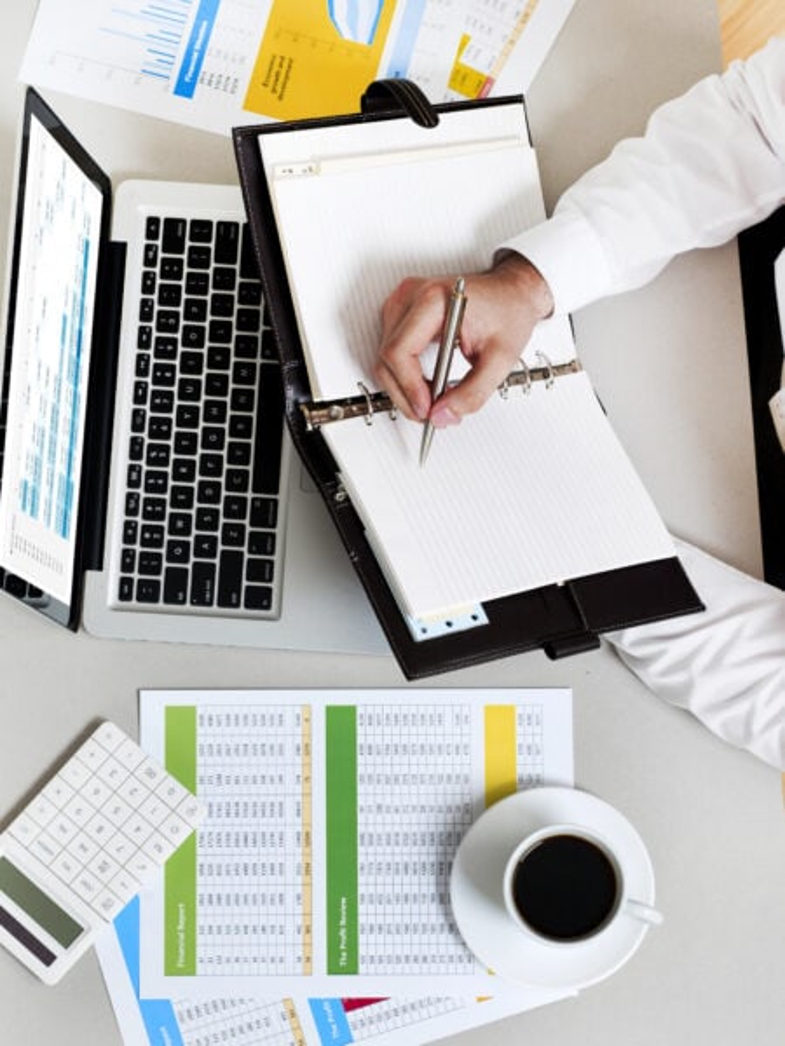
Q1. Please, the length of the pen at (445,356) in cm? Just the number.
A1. 12

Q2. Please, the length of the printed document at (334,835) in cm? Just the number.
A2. 34

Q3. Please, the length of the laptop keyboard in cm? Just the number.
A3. 27

